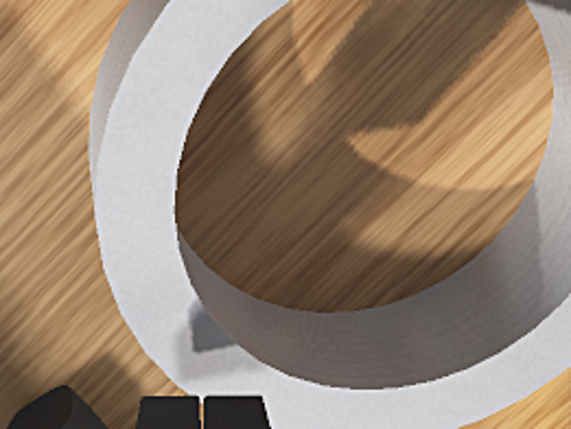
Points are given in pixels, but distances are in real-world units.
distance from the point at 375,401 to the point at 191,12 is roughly 7.8 cm
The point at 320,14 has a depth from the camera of 14.9 cm.
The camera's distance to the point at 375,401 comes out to 15.9 cm.
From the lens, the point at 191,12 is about 11.9 cm away.
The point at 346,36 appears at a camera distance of 15.2 cm.
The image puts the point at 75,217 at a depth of 15.5 cm.
